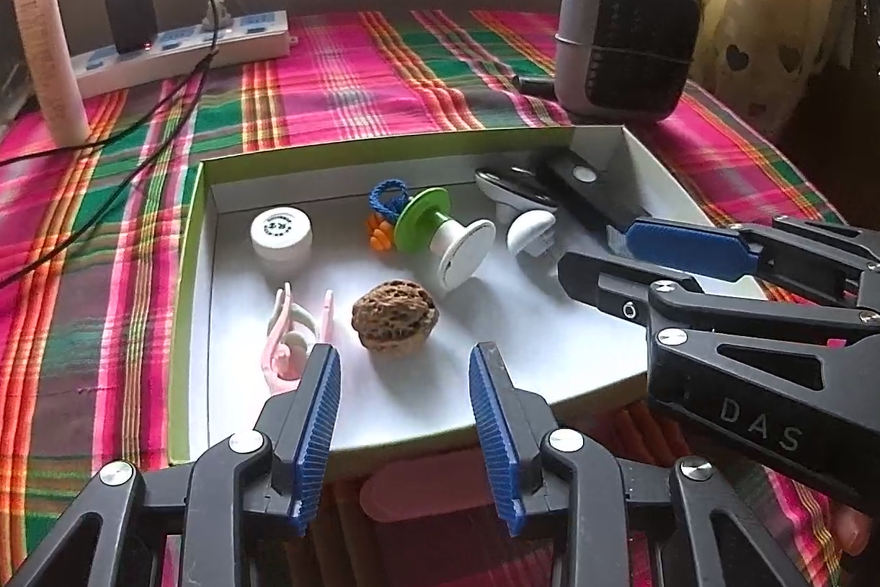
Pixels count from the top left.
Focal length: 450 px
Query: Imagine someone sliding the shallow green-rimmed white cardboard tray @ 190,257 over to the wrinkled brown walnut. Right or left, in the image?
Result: right
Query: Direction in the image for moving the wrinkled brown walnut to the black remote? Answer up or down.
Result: up
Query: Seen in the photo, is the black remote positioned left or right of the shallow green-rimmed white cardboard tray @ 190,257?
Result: right
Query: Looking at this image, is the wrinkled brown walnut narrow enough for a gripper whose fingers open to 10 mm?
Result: no
